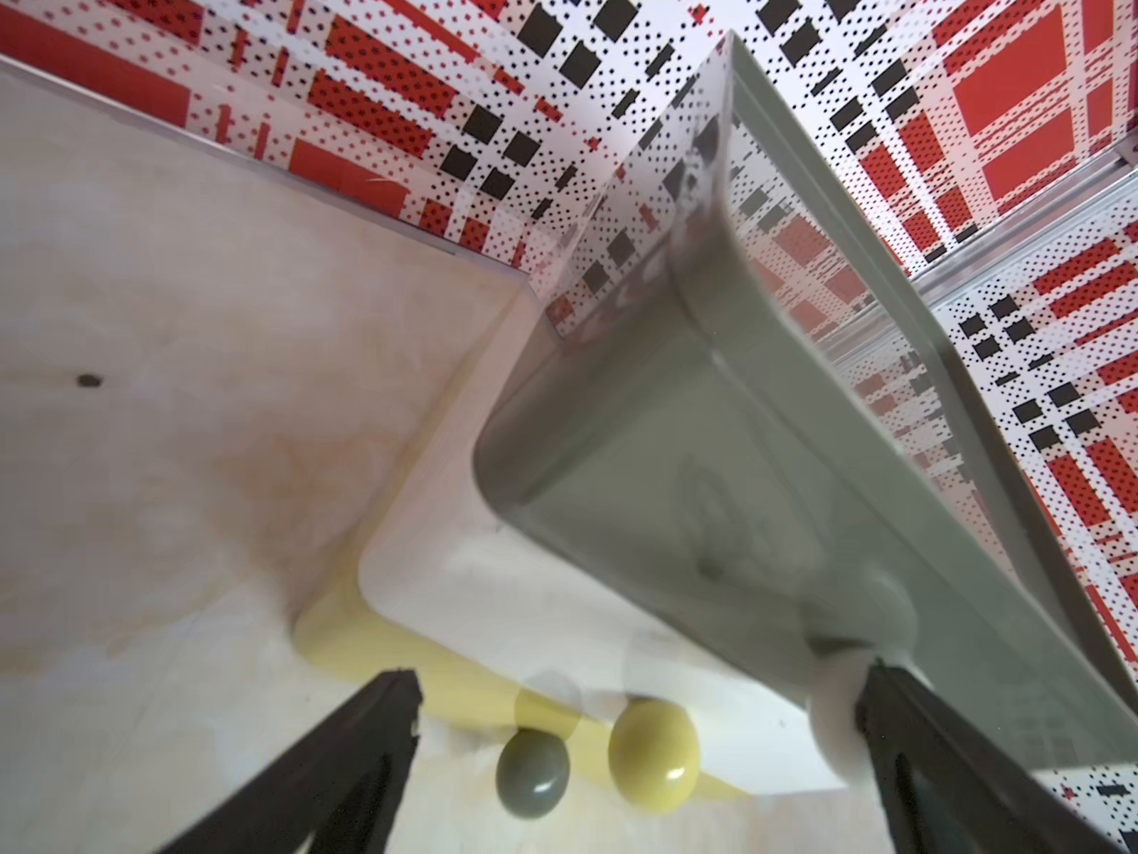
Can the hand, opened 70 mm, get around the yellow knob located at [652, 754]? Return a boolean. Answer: True
